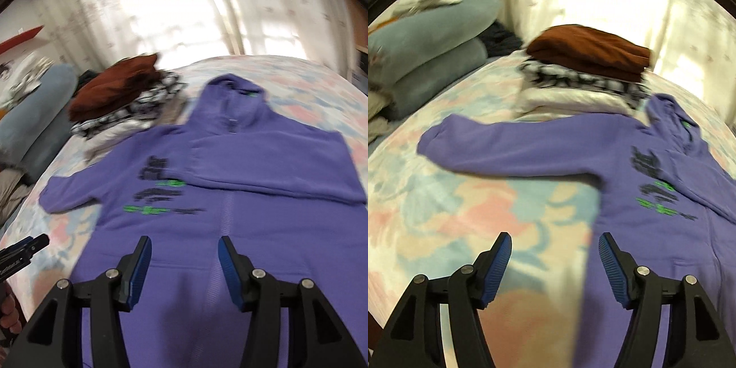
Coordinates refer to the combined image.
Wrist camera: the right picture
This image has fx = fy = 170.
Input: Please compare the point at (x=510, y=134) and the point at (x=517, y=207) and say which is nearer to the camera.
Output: the point at (x=517, y=207)
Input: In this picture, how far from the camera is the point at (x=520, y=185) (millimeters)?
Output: about 255 mm
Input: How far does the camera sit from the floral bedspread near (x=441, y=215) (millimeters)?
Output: about 203 mm
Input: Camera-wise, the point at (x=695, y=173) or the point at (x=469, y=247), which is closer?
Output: the point at (x=469, y=247)
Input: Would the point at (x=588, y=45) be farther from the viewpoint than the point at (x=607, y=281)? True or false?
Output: true
